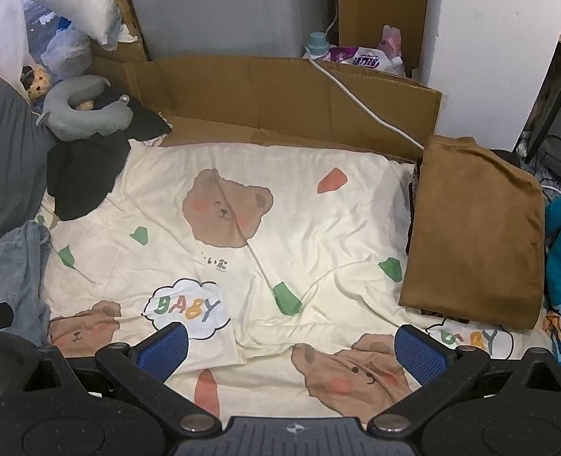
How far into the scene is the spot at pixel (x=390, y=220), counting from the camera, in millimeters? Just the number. 645
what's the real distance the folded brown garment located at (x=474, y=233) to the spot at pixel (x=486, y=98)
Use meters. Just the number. 0.297
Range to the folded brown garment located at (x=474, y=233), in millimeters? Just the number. 498
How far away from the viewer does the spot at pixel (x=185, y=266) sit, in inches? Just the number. 25.5
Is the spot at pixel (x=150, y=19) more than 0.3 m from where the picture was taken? yes
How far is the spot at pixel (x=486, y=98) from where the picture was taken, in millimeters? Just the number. 540
